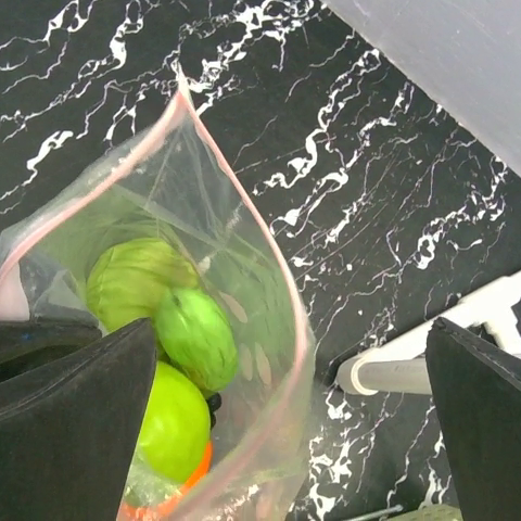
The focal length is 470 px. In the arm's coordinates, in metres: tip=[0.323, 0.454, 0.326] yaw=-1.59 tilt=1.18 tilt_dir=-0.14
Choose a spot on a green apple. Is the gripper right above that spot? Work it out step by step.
Green apple: pixel (176, 427)
Spot straight below the gripper: (226, 360)
Offset right in the image ~ -0.026 m
Offset up in the image ~ -0.036 m
Image right, in the arm's axes = (cos(yaw), sin(yaw)) = (cos(-1.59), sin(-1.59)) = (-0.019, -1.000)
Image up, in the arm's axes = (-sin(yaw), cos(yaw)) = (1.000, -0.019)
Move = offset right * image right + offset up * image up = -0.026 * (-0.019, -1.000) + (-0.036) * (1.000, -0.019) = (-0.036, 0.027) m
Goal = tip + move = (0.323, 0.454) + (-0.036, 0.027) = (0.287, 0.481) m
Distance to move = sqrt((-0.036)**2 + 0.027**2) = 0.045 m
Lined up (within 0.02 m)? 0.045 >= 0.02, so no
